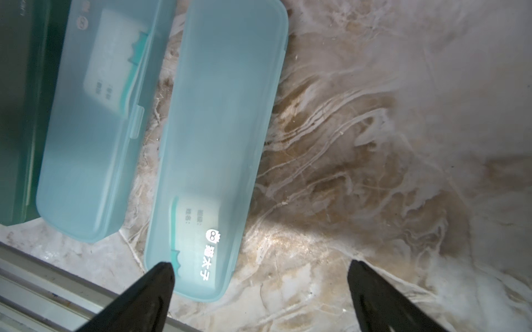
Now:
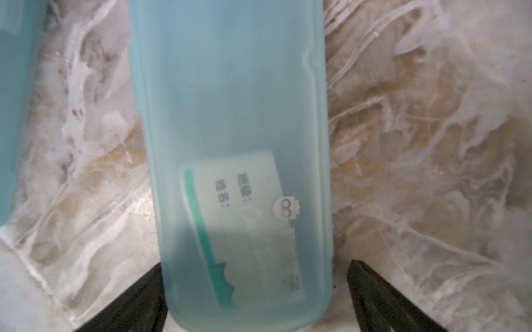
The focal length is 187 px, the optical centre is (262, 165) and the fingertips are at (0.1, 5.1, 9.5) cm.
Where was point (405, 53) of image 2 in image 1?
[362, 145]
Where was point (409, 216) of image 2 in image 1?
[364, 252]
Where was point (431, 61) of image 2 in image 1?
[380, 150]
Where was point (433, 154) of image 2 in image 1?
[382, 212]
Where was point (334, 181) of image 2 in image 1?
[312, 223]
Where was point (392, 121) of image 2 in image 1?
[352, 188]
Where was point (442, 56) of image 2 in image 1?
[388, 148]
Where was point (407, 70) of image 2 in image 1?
[363, 156]
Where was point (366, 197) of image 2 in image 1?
[333, 236]
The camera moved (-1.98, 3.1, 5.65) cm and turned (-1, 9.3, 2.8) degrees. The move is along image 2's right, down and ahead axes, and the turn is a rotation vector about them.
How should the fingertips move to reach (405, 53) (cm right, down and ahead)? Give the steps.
Same point in image 1: (362, 145)
Lens distortion: small
Corrected for the turn = (362, 145) rotated by (1, -9.3, -2.8) degrees = (325, 139)
Parallax in y = 139 − 53 = 86 px
Pixels from centre = 139 − 165 = -26 px
Depth = (focal length × move down − pixels from centre × move ahead) ÷ parallax = (187 × 3.1 − (-26) × 5.65) ÷ 86 = (579.7 − (-146.9)) ÷ 86 = 726.6 ÷ 86 = 8.4 cm
Right of the camera ≈ 6.5 cm
Down from the camera ≈ -4.7 cm
From the fingertips = (right, down, depth) − fingertips = (6.5, -4.7, 8.4) − (0.1, 5.1, 9.5) = (6.4, -9.8, -1.1) cm
Between the fingers? no
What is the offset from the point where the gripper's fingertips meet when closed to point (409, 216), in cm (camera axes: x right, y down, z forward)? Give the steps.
Same point in image 1: (364, 252)
Lens distortion: small
Corrected for the turn = (364, 252) rotated by (1, -9.3, -2.8) degrees = (331, 238)
Parallax in x = 331 − 409 = -78 px
Pixels from centre = 331 − 262 = 69 px
Depth = (focal length × move right − pixels from centre × move ahead) ÷ parallax = (187 × (-1.98) − 69 × 5.65) ÷ (-78) = (-370.26 − 389.85) ÷ (-78) = -760.11 ÷ (-78) = 9.7 cm
Right of the camera ≈ 7.7 cm
Down from the camera ≈ 2.5 cm
From the fingertips = (right, down, depth) − fingertips = (7.7, 2.5, 9.7) − (0.1, 5.1, 9.5) = (7.6, -2.6, 0.2) cm
Between the fingers? no
